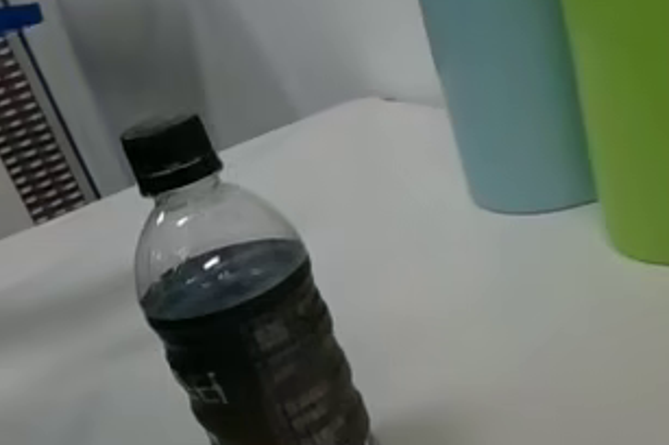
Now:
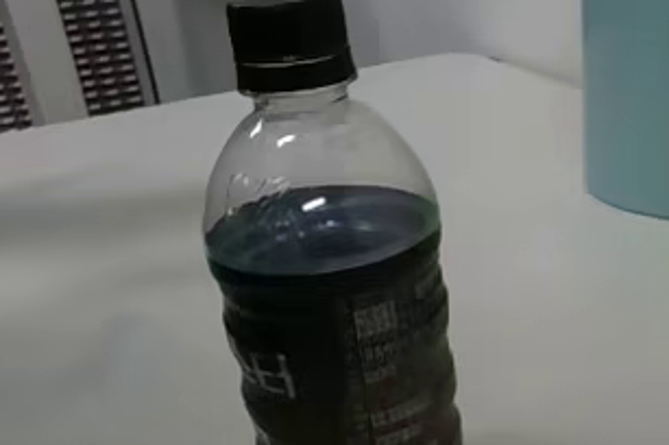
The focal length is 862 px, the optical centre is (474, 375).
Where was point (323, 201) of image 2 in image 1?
[217, 259]
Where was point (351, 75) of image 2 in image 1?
[219, 166]
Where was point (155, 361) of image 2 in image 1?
[131, 415]
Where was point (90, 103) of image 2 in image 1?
[32, 209]
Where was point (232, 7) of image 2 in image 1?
[124, 138]
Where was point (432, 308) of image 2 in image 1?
[314, 319]
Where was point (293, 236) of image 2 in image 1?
[200, 288]
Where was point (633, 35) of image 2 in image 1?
[473, 70]
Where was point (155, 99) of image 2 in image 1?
[92, 189]
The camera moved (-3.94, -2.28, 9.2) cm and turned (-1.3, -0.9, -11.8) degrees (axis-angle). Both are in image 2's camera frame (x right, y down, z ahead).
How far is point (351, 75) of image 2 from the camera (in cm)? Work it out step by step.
Match in image 1: (219, 166)
Lens distortion: small
With the camera's turn undone = (219, 166) rotated by (1.3, 0.9, 11.8) degrees = (282, 100)
Disparity in x = 282 - 351 = -69 px
Pixels from centre = 282 - 474 = -192 px
Depth = (focal length * move right - pixels from centre * move ahead) / disparity = (862 * (-3.94) - (-192) * 9.2) / (-69) = (-3396.28 - (-1766.4)) / (-69) = -1629.88 / (-69) = 23.6 cm
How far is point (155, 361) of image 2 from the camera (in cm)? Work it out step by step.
Match in image 1: (131, 415)
Lens distortion: small
With the camera's turn undone = (131, 415) rotated by (1.3, 0.9, 11.8) degrees = (148, 326)
Disparity in y = 326 - 361 = -35 px
Pixels from centre = 326 - 375 = -49 px
Depth = (focal length * move down - pixels from centre * move ahead) / disparity = (862 * (-2.28) - (-49) * 9.2) / (-35) = (-1965.36 - (-450.8)) / (-35) = -1514.56 / (-35) = 43.3 cm
